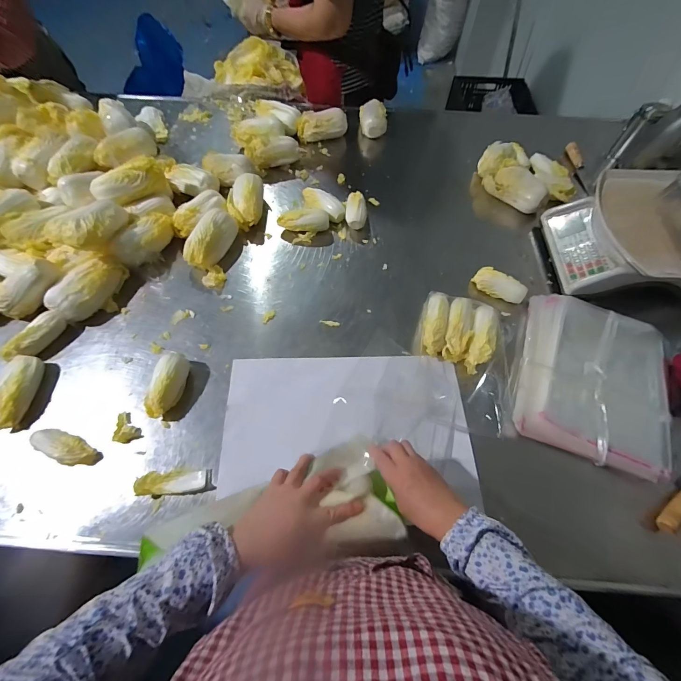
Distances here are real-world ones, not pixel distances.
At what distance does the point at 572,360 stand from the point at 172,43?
65.06 inches

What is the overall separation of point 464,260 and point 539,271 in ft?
0.569

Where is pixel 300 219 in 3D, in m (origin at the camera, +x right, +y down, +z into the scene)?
(-0.094, -0.284, 0.774)

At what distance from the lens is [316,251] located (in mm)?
782

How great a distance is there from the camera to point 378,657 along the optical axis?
20.5 cm

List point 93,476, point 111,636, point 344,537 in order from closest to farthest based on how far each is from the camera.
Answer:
point 111,636 → point 344,537 → point 93,476

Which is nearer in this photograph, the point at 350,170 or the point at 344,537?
the point at 344,537

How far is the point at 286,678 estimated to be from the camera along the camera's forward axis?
0.193 metres

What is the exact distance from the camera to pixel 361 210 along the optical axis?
2.567 feet

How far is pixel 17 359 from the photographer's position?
59.2cm

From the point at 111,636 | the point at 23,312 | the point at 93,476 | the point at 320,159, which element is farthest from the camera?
the point at 320,159

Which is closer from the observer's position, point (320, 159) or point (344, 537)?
point (344, 537)

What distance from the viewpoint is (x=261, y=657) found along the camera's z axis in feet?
0.682

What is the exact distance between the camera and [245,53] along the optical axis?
1109mm

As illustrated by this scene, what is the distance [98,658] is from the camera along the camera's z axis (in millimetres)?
285

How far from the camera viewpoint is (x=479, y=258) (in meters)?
0.779

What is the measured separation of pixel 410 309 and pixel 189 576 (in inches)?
22.36

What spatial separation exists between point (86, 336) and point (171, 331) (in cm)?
17.7

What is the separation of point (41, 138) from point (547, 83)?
1947 mm

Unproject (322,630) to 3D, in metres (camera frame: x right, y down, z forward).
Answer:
(-0.012, 0.195, 0.221)

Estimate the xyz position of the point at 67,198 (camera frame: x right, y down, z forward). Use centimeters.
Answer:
(-61.7, -32.0, 74.3)

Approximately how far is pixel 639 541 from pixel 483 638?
50.4 centimetres

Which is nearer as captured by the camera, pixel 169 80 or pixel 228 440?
pixel 228 440
